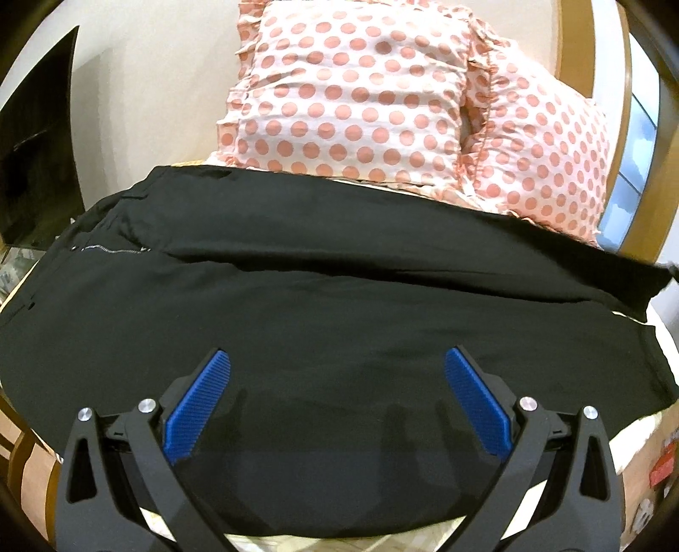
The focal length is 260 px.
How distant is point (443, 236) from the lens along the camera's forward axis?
257 mm

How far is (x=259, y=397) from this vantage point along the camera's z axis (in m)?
0.124

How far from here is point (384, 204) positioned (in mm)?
305

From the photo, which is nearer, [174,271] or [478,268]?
[174,271]

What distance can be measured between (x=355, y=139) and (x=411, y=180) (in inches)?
4.51

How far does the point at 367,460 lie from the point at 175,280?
0.184 meters

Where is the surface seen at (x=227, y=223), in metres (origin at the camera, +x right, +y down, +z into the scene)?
(-0.108, -0.054, 0.237)

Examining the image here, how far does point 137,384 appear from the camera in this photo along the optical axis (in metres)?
0.111

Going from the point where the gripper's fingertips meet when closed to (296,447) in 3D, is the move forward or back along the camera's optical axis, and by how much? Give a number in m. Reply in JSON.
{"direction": "back", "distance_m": 0.023}

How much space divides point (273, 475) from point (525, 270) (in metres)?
0.284

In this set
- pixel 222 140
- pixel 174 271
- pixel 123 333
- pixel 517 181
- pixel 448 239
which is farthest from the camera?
pixel 222 140

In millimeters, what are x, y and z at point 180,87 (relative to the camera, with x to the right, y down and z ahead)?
(-375, -456, 415)

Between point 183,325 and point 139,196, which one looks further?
point 139,196

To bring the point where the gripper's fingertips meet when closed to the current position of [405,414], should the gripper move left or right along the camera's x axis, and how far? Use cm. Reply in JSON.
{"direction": "right", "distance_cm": 3.9}

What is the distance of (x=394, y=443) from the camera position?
115 millimetres

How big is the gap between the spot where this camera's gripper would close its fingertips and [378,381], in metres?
0.038

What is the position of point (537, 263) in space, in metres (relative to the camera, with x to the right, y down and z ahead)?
(0.233, -0.018, 0.242)

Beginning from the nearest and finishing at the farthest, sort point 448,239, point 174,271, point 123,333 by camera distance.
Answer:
point 123,333 → point 174,271 → point 448,239

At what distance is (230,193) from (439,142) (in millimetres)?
348

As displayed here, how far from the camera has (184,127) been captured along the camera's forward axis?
1.570 feet

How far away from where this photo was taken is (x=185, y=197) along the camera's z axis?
11.61 inches

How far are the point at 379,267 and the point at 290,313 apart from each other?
83mm

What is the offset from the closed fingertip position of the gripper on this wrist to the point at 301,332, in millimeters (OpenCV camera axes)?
(-23, 0, 36)

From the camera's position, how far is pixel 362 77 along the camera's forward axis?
338 millimetres

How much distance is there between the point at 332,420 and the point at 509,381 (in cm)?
12.7

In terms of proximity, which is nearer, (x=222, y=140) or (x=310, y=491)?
(x=310, y=491)

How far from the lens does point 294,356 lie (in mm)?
151
